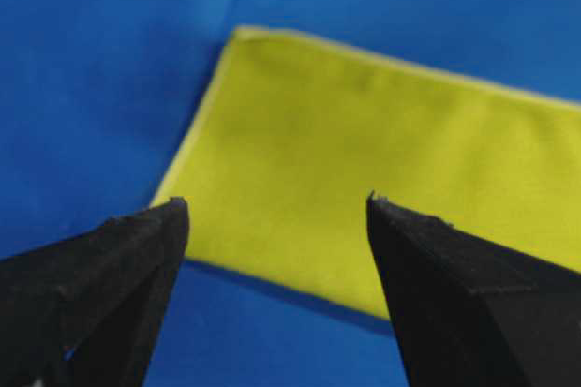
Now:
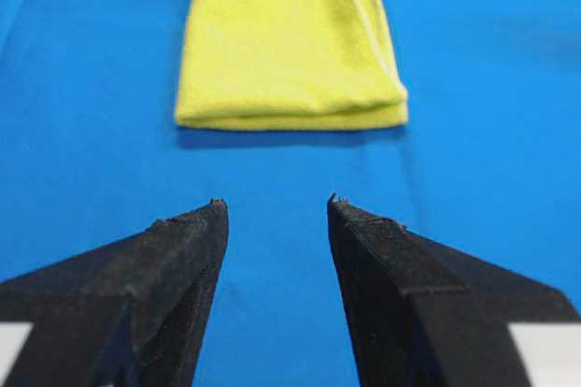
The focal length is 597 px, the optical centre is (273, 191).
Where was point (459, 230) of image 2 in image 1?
out of view
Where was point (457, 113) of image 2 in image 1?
out of view
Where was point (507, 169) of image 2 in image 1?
out of view
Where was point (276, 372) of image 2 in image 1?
out of view
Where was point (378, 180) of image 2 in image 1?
out of view
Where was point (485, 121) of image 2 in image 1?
out of view
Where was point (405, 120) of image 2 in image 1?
out of view
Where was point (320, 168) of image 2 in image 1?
out of view
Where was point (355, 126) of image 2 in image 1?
out of view
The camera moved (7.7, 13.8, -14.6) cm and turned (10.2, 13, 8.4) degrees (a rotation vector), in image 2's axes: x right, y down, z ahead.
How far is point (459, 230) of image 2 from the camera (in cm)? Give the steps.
Match in image 1: out of view, so can't triangulate
Depth by eye ≈ 33.8 cm
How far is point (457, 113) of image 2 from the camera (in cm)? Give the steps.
Match in image 1: out of view, so can't triangulate
Depth by eye ≈ 39.2 cm
